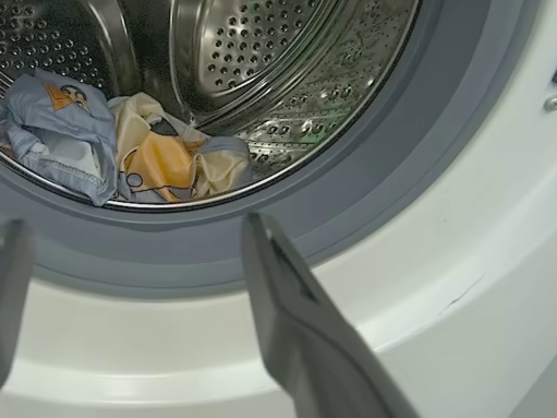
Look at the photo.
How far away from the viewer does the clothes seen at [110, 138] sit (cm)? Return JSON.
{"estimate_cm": 36.0}
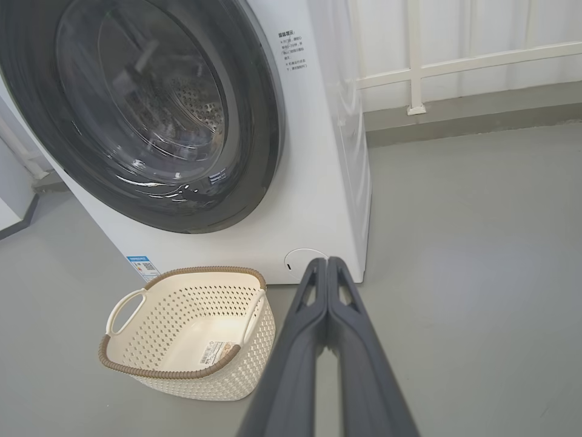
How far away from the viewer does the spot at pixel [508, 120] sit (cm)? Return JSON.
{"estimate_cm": 92.6}
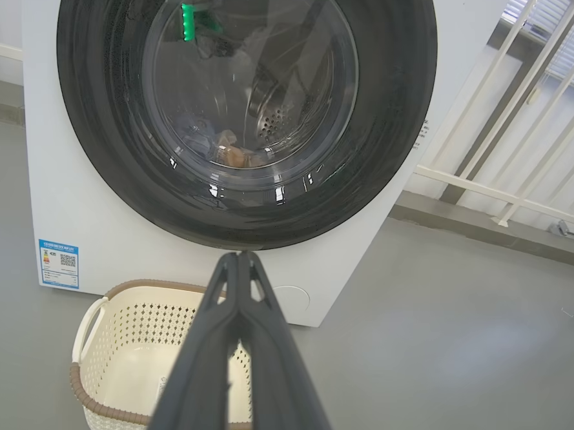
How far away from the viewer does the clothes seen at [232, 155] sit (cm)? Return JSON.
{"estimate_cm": 47.4}
